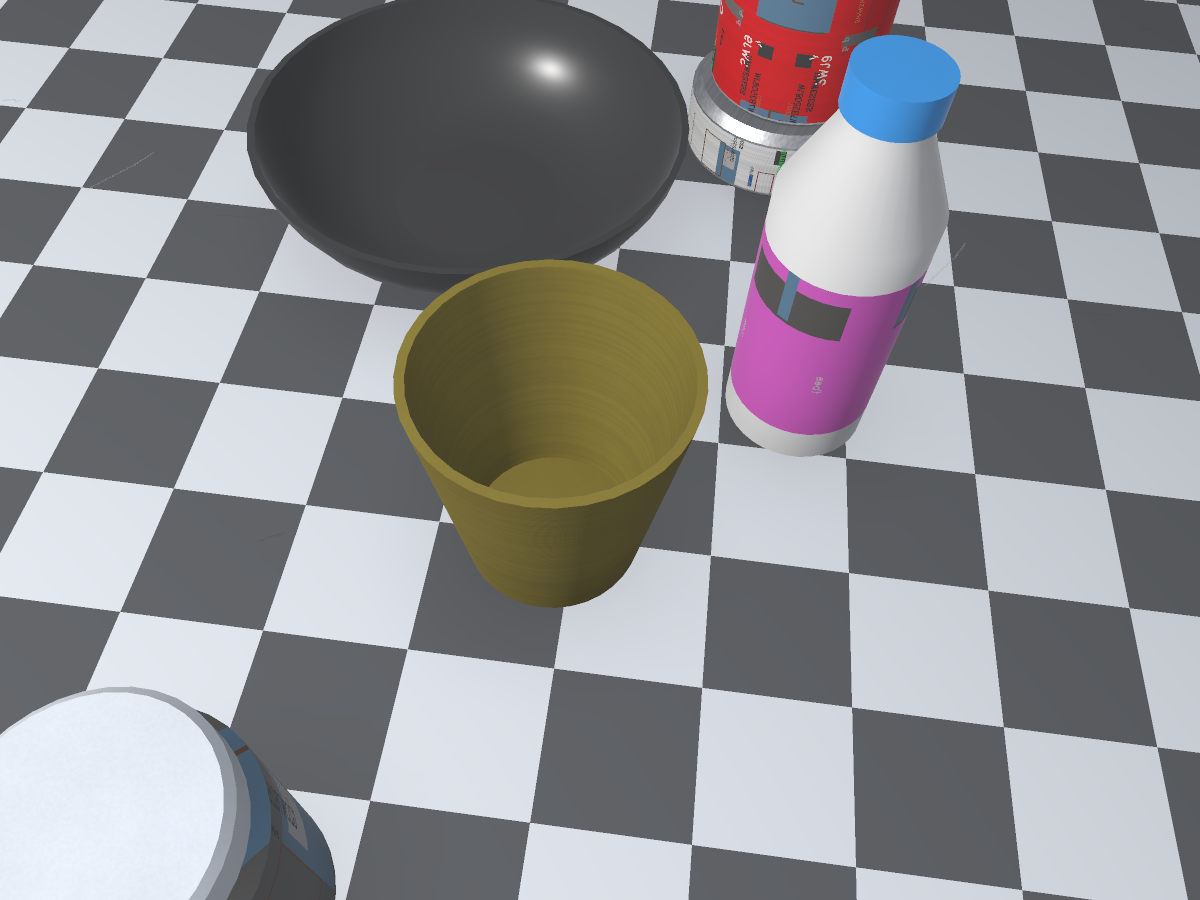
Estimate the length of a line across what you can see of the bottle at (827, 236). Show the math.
Physical size ≈ 5.2 cm
Edges: (768, 211), (923, 278)
Size in pixels = √((923 - 768)² + (278 - 211)²) = 169 px
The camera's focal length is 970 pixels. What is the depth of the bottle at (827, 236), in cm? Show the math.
Depth = focal length · physical size / size in pixels = 970 · 5.2 / 169 = 29.8 cm
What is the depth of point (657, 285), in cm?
41.9
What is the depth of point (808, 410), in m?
0.347
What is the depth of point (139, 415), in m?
0.371
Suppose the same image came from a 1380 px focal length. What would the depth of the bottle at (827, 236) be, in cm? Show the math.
Depth = focal length · physical size / size in pixels = 1380 · 5.2 / 169 = 42.5 cm
